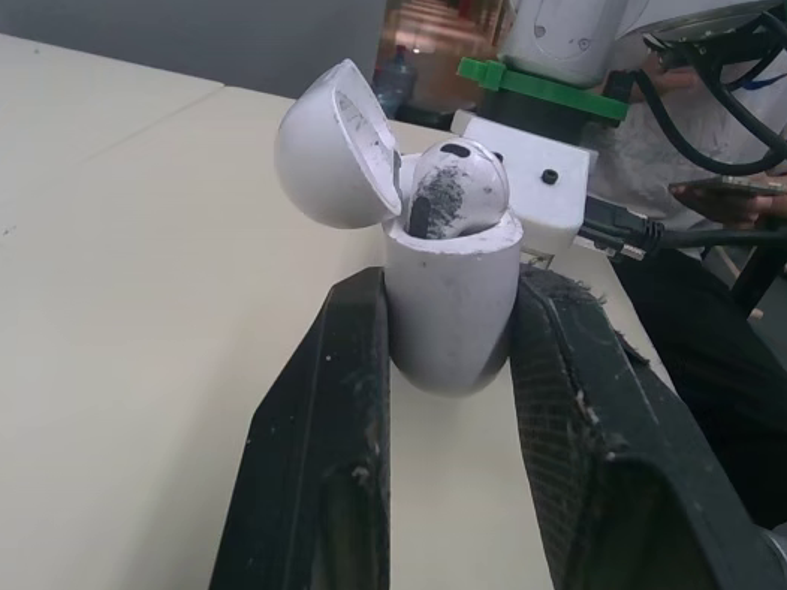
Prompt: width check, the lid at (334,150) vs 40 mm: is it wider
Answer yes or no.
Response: no

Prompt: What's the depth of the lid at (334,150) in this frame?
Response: about 3.1 in

